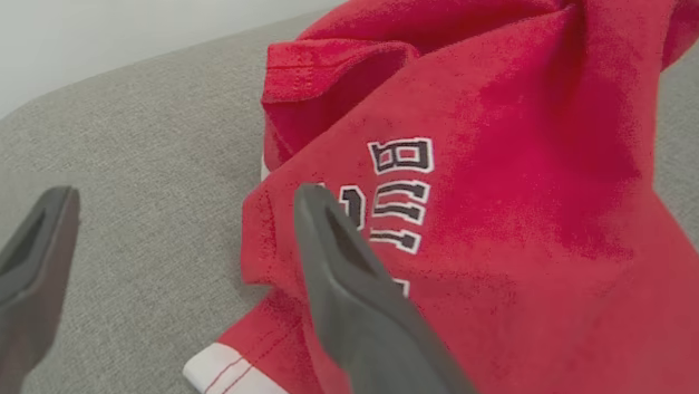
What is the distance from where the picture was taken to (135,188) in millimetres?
244

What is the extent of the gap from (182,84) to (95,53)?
8.75 inches

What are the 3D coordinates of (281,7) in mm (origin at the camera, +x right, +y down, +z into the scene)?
(-69, -199, 561)

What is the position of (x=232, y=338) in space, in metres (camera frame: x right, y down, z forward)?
(-0.041, 0.050, 0.188)

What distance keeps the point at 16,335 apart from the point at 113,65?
1.561 feet

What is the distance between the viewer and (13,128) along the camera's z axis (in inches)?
11.47

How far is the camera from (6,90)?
1.426 ft

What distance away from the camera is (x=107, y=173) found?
252mm

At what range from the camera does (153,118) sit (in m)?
0.28

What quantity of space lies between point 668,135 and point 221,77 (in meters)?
0.22

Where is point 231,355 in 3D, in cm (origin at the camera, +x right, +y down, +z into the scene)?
(-4.0, 5.5, 18.4)

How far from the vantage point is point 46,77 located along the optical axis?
45.1 cm

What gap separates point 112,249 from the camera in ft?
0.73

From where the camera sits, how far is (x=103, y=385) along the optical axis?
0.19 m

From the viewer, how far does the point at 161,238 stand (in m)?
0.22
